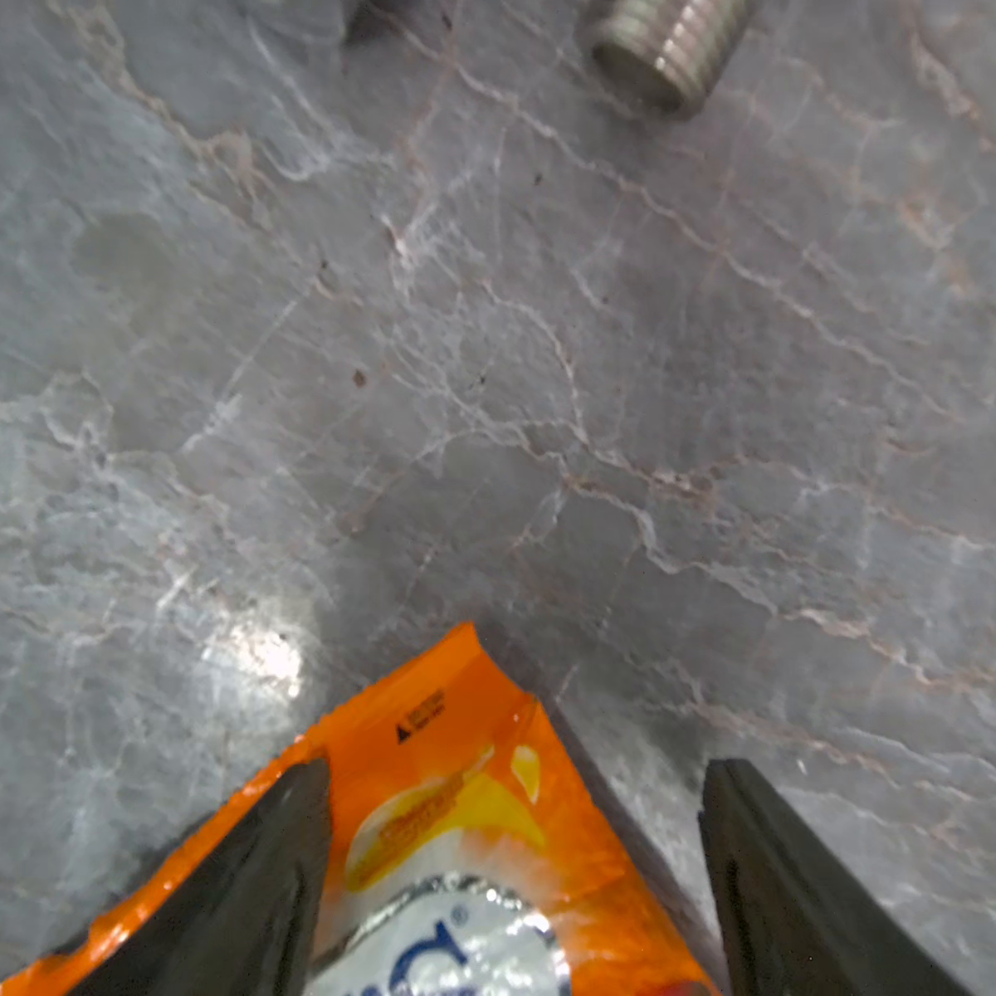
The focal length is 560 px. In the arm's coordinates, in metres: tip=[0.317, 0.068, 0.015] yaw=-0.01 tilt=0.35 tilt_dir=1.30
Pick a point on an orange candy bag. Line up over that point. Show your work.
Orange candy bag: at (485, 894)
Spot straight below the gripper: (507, 797)
Offset right in the image ≈ -0.004 m
Offset up in the image ≈ -0.009 m
Image right, in the arm's axes = (cos(yaw), sin(yaw)) = (cos(-0.01), sin(-0.01)) = (1.000, -0.010)
Image up, in the arm's axes = (-sin(yaw), cos(yaw)) = (0.010, 1.000)
Move = offset right × image right + offset up × image up = -0.004 × (1.000, -0.010) + (-0.009) × (0.010, 1.000) = (-0.004, -0.009) m
New position = tip + move = (0.317, 0.068) + (-0.004, -0.009) = (0.313, 0.059) m
Distance to move = √((-0.004)² + (-0.009)²) = 0.010 m
Lined up before moving (within 0.02 m)? 0.010 < 0.02, so yes
